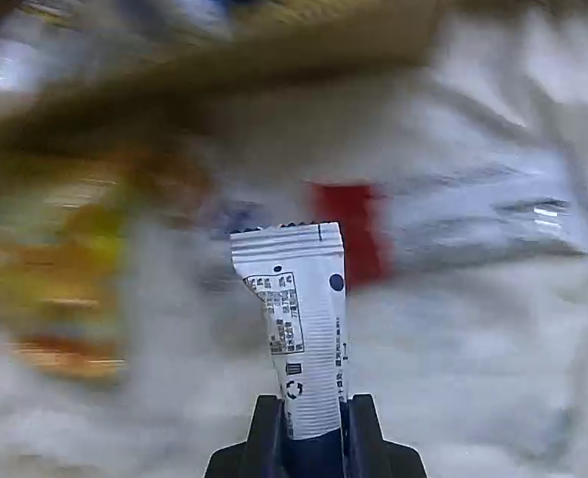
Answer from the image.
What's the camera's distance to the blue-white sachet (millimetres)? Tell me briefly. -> I'd say 108 mm.
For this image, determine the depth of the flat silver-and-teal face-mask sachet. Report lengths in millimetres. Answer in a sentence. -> I'd need a view that shows the flat silver-and-teal face-mask sachet, and this one doesn't.
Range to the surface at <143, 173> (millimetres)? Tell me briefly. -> 191 mm from the camera.
